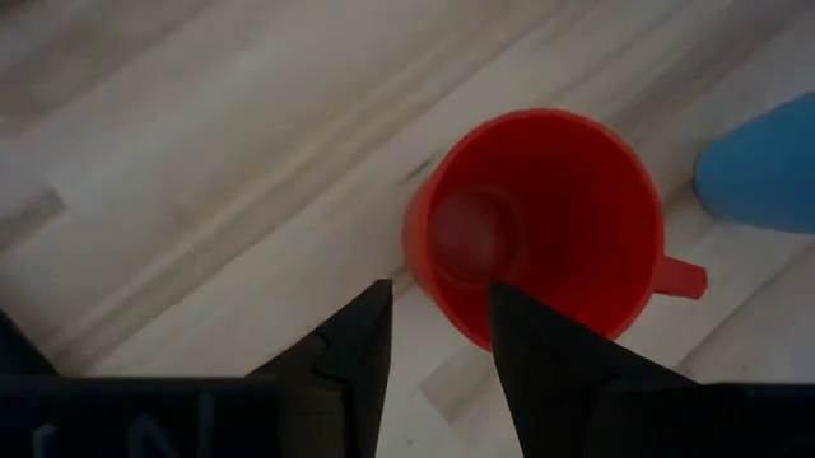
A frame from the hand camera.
[request] If a line-scan sensor read this frame column by column starting from the left edge, which would it capture first, the handle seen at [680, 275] or the red mug?
[reply] The red mug
[request] If this photo were rotated 180 degrees, which would then sit nearer the top edge, the light-blue cup or the handle?
[reply] The handle
[request] Which way would a fan aimed from the red mug at the light-blue cup push the air, right or left as seen by the camera?
[reply] Right
[request] Going from the bottom of the image toward the top, which do you get to later: the light-blue cup or the handle?
[reply] The light-blue cup
